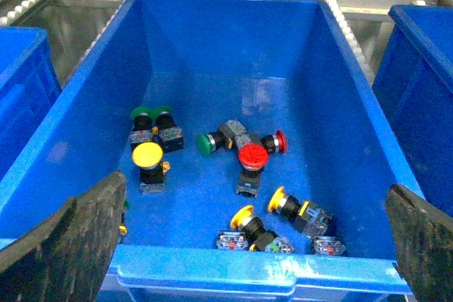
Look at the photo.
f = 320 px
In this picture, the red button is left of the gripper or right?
right
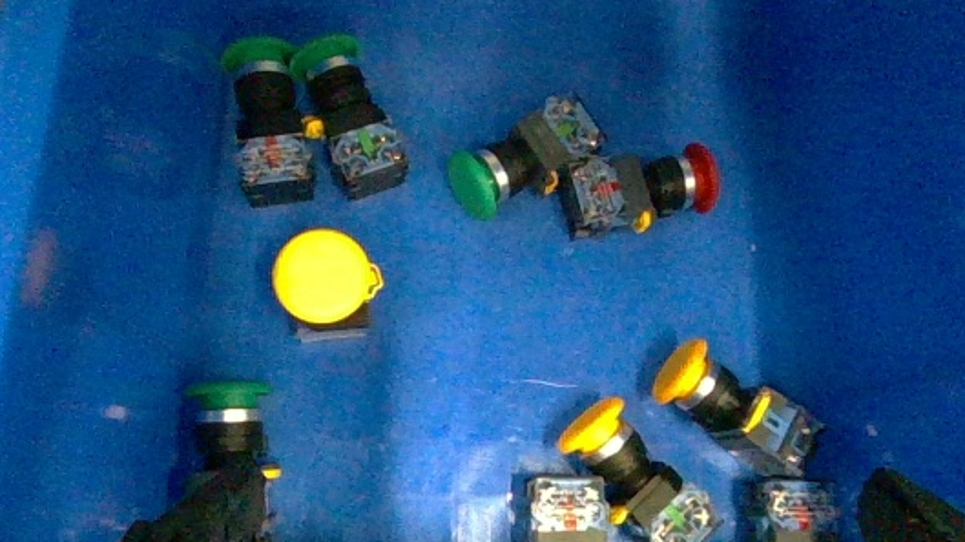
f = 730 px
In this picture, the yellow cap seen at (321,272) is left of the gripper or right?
left
